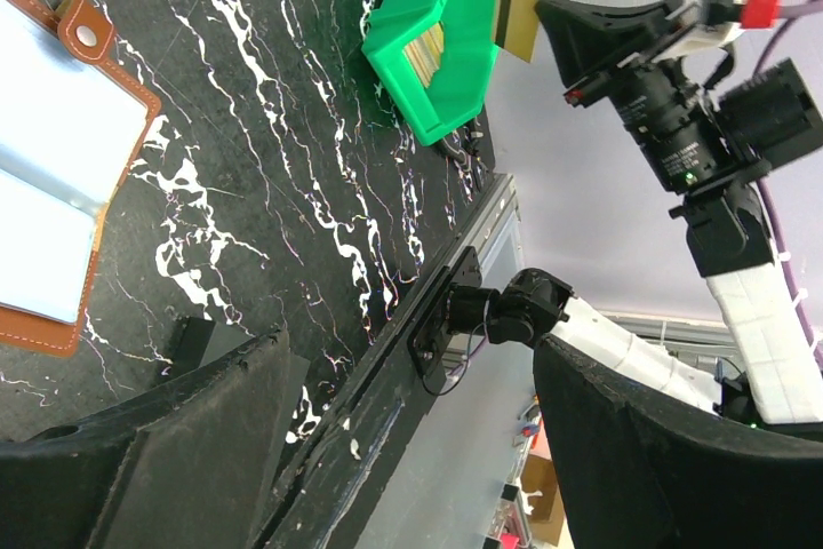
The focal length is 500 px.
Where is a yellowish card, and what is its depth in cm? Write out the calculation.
Pixel: (516, 23)
Endpoints: (496, 25), (538, 31)
Size in the image = sqrt((538 - 496)^2 + (31 - 25)^2) = 42 px
Actual size: about 3.8 cm
Distance = focal length * actual size / size in the image = 500 * 3.8 / 42 = 45.2 cm
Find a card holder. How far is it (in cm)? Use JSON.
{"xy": [21, 172], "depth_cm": 22.3}
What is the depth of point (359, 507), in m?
0.504
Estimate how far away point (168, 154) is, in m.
0.299
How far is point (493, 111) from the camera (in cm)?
74.4
